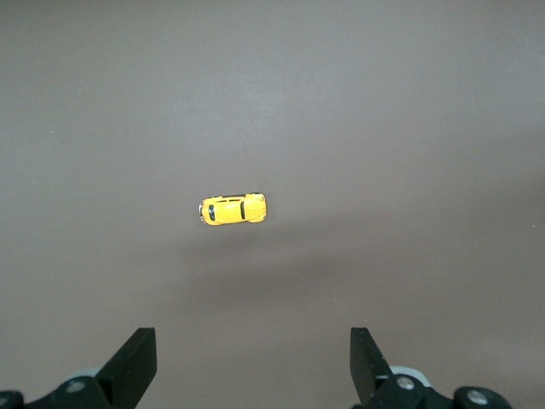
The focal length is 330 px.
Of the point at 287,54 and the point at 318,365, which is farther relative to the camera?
the point at 318,365

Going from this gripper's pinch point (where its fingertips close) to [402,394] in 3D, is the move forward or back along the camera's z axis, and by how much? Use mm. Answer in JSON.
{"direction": "back", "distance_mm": 67}

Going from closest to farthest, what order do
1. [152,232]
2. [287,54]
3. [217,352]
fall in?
[287,54] → [152,232] → [217,352]

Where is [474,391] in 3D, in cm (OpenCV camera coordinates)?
(5.8, 5.3, 9.5)

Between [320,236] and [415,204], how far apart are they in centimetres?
17.4

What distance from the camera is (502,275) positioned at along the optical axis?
0.600 metres

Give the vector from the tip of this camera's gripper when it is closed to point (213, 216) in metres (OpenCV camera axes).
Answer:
(-0.090, -0.050, 0.370)

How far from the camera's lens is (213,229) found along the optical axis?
565 mm

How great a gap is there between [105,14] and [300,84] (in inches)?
12.59

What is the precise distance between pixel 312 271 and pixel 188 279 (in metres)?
0.218

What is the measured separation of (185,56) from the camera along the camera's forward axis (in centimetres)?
51.9

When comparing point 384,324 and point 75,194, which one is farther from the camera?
point 384,324

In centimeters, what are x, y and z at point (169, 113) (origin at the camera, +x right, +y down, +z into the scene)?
(-17.2, -15.3, 53.2)

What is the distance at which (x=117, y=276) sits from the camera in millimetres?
569

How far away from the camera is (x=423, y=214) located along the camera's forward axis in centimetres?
57.6

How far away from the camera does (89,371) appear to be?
59.2cm

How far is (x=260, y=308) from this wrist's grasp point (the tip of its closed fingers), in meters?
0.440

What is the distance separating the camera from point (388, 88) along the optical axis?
540mm

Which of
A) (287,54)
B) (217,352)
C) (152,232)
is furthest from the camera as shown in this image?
(217,352)

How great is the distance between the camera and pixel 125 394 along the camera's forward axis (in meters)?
0.121

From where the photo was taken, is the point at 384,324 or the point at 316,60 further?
the point at 384,324

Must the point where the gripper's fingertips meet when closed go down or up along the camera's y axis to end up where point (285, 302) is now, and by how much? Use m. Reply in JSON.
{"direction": "down", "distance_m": 0.105}

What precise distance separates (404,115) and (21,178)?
25.18 inches

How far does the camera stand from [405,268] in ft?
1.934

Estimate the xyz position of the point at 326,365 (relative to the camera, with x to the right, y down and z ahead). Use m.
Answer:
(0.096, 0.292, 0.611)

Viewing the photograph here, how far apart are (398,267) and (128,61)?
0.570 metres

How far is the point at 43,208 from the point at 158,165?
0.207 meters
